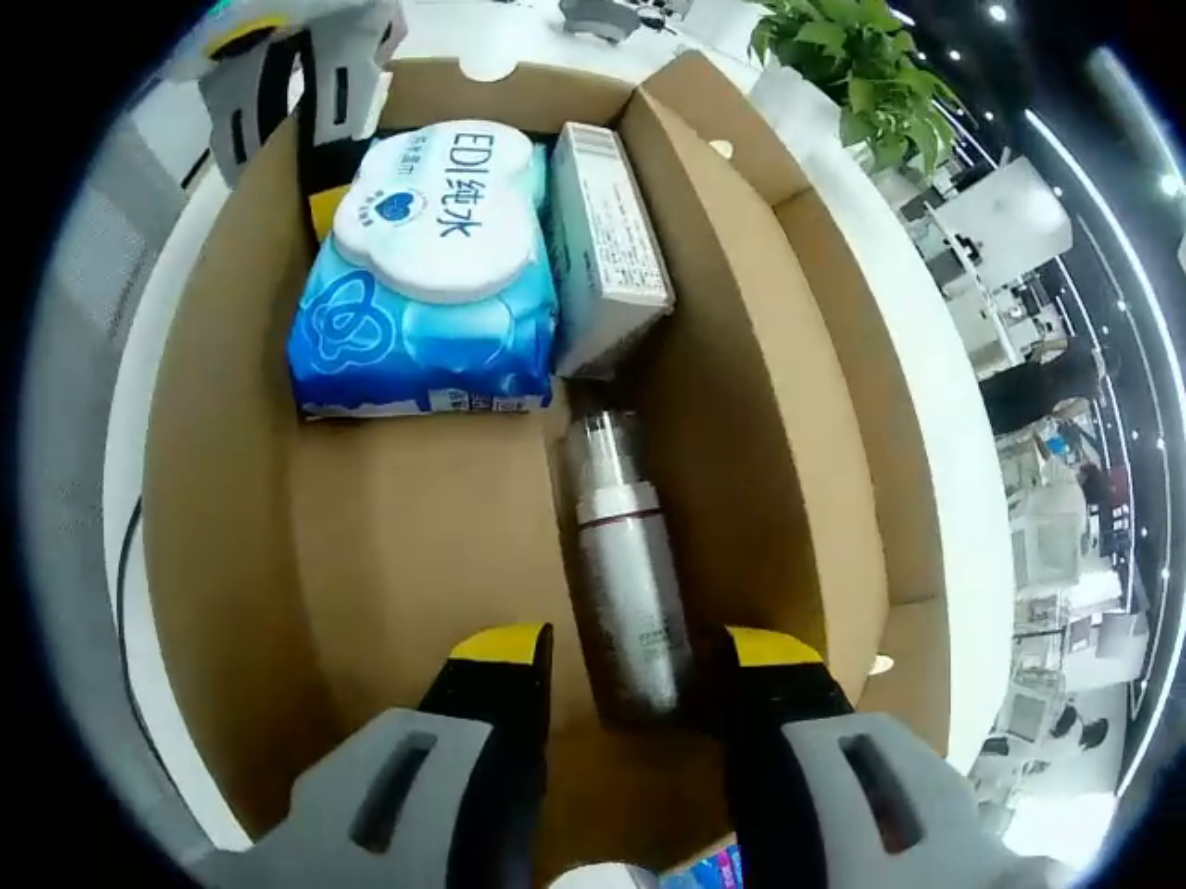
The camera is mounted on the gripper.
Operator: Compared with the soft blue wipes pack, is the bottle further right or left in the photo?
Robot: right
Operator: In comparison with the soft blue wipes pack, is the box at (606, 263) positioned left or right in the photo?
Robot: right
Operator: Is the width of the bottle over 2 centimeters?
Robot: yes
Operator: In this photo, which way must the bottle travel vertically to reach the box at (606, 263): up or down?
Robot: up
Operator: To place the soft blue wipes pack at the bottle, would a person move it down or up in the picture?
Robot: down
